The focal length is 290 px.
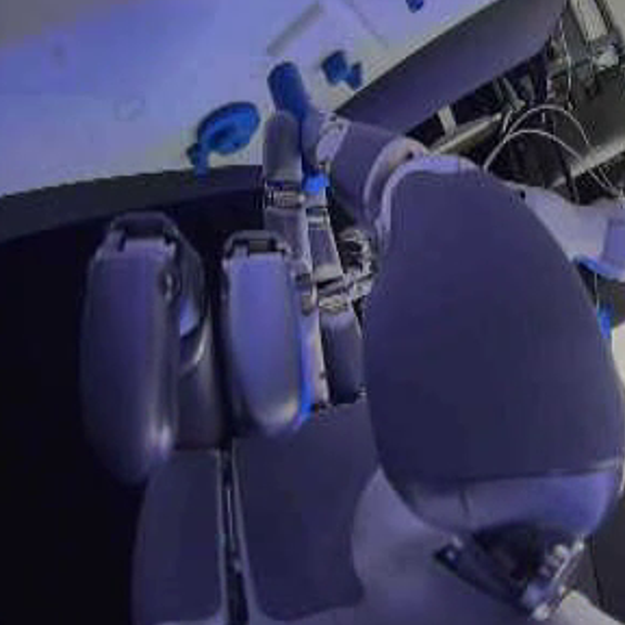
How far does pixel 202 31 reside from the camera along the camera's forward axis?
0.138m

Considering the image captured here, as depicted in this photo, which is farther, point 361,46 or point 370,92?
point 370,92

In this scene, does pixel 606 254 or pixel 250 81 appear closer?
pixel 250 81

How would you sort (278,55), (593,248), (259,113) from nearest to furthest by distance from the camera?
(278,55)
(259,113)
(593,248)

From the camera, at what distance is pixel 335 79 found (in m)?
0.214

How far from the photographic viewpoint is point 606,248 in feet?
1.037

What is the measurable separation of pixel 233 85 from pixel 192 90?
0.035 metres

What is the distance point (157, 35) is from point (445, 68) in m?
0.398

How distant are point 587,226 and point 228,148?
0.524 metres

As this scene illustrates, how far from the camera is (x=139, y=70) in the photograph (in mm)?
142

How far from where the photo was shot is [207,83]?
187 millimetres

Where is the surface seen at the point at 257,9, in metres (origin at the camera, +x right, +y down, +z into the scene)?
(-0.043, -0.144, 0.139)

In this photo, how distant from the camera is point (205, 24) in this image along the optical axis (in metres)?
0.134

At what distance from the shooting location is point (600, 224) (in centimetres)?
31.5

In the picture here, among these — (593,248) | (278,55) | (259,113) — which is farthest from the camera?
(593,248)

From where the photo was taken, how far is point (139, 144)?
0.700ft

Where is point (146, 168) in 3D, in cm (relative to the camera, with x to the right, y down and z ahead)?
(-16.8, -10.2, 25.3)

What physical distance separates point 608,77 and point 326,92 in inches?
64.89

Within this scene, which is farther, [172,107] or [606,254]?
[606,254]

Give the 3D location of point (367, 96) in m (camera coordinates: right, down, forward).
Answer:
(0.067, -0.228, 0.336)

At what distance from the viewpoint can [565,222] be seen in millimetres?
314

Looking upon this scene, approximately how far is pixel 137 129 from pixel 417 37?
276 mm

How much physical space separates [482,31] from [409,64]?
0.388 ft
